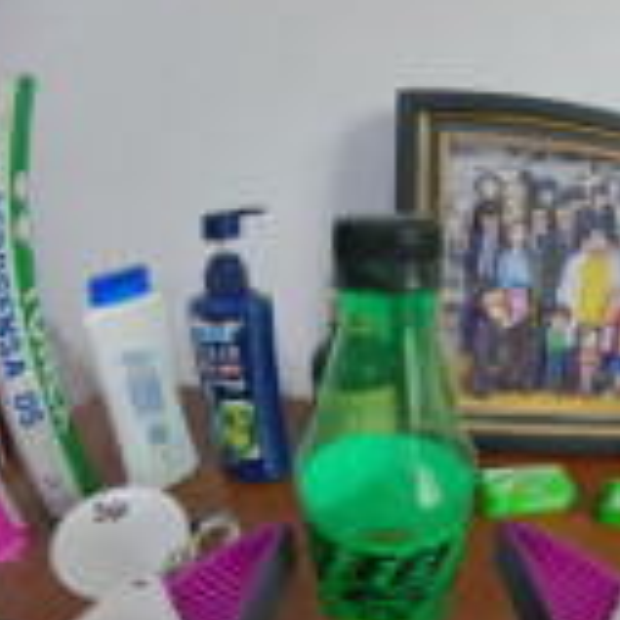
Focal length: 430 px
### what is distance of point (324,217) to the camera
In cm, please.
Estimated at 47.7 cm.

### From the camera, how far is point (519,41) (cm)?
It's 35.9 cm away.

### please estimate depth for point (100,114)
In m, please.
0.525 m from the camera.

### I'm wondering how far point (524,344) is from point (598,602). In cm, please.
approx 33.2 cm

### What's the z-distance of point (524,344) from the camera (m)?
About 0.369 m from the camera.

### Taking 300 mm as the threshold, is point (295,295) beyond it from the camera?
yes

